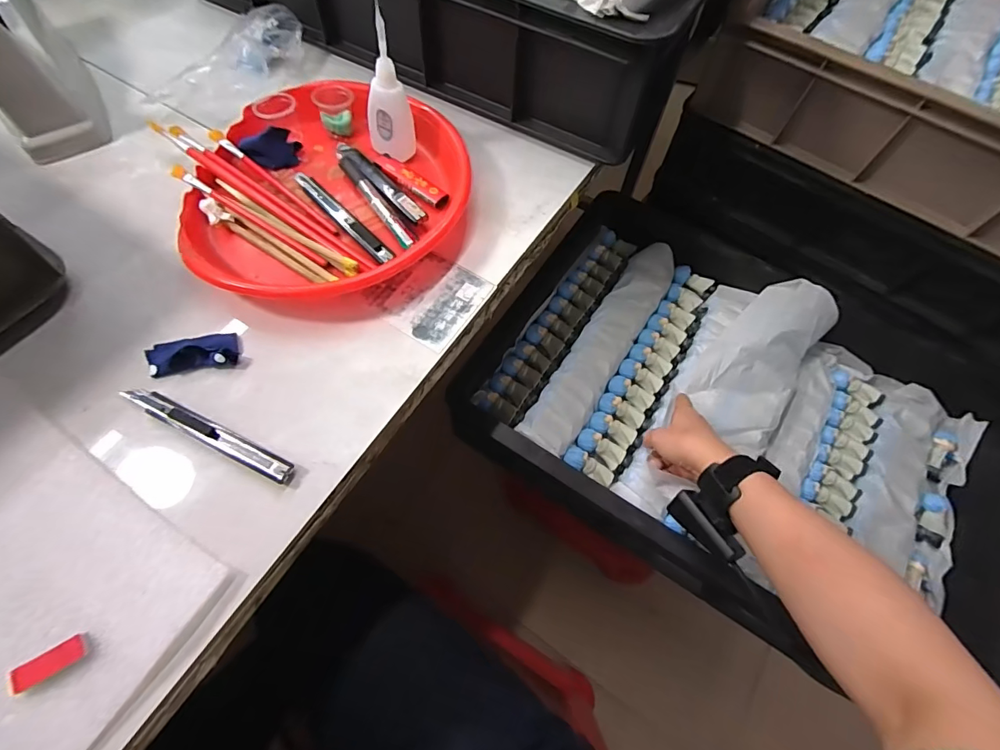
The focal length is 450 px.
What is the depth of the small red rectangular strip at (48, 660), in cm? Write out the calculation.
Opposite edges: (8, 686), (88, 641)
True span ≈ 5.1 cm
Span in the image = sqrt((88 - 8)^2 + (686 - 641)^2) = 92 px
Distance from the camera = focal length * true span / span in the image = 450 * 5.1 / 92 = 24.9 cm
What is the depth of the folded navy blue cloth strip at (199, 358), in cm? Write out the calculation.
Opposite edges: (146, 362), (241, 348)
True span ≈ 7.2 cm
Span in the image = sqrt((241 - 146)^2 + (362 - 348)^2) = 96 px
Distance from the camera = focal length * true span / span in the image = 450 * 7.2 / 96 = 33.8 cm
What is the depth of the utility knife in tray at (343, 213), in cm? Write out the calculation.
Opposite edges: (295, 173), (389, 260)
True span ≈ 11.2 cm
Span in the image = sqrt((389 - 295)^2 + (260 - 173)^2) = 128 px
Distance from the camera = focal length * true span / span in the image = 450 * 11.2 / 128 = 39.4 cm
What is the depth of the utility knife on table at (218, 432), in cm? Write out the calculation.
Opposite edges: (127, 390), (293, 478)
True span ≈ 13.1 cm
Span in the image = sqrt((293 - 127)^2 + (478 - 390)^2) = 188 px
Distance from the camera = focal length * true span / span in the image = 450 * 13.1 / 188 = 31.4 cm
